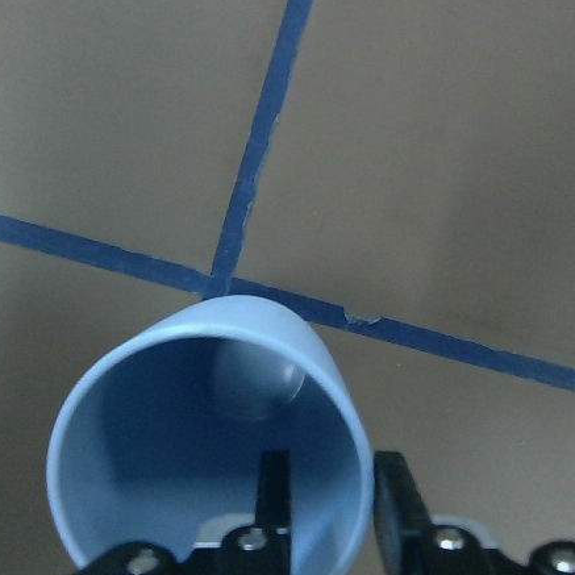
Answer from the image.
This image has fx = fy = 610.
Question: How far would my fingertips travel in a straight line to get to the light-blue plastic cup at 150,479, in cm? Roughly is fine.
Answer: That's about 5 cm.

